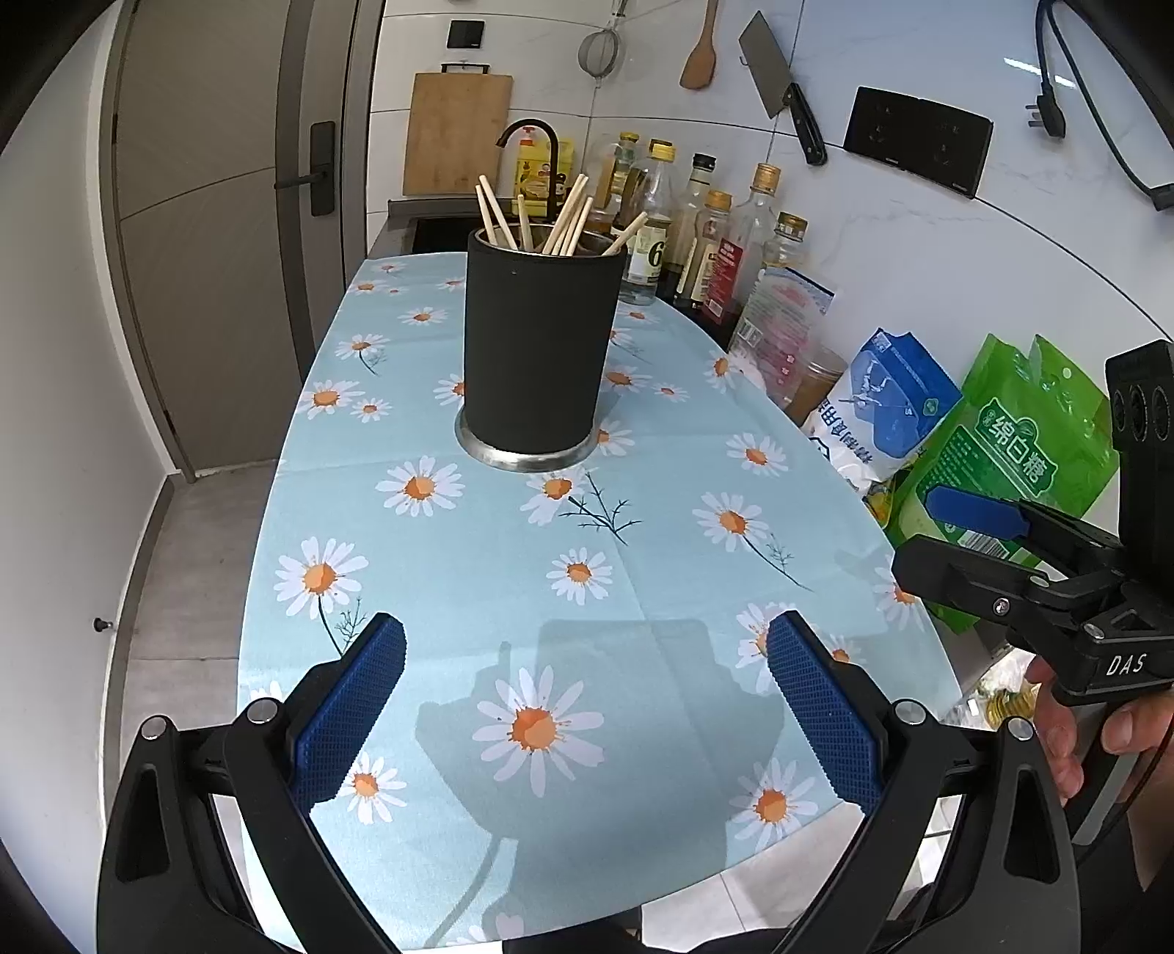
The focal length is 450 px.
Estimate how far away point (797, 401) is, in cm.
41.2
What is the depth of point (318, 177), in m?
0.825
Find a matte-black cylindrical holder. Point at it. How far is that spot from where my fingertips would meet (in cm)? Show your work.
Where the fingertips would meet: pixel (589, 609), depth ≈ 13.1 cm
Matte-black cylindrical holder: pixel (540, 316), depth ≈ 26.0 cm
Ahead = object depth - fingertip depth = 26.0 - 13.1 = 12.9 cm
Right of the fingertips ≈ -3.0 cm
Down from the fingertips ≈ -14.1 cm
Straight-line distance = √(ahead² + right² + down²) = √(12.9² + (-3.0)² + (-14.1)²) = 19.3 cm
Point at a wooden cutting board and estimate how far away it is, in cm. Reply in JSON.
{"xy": [458, 114], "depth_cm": 82.4}
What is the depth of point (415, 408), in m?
0.372
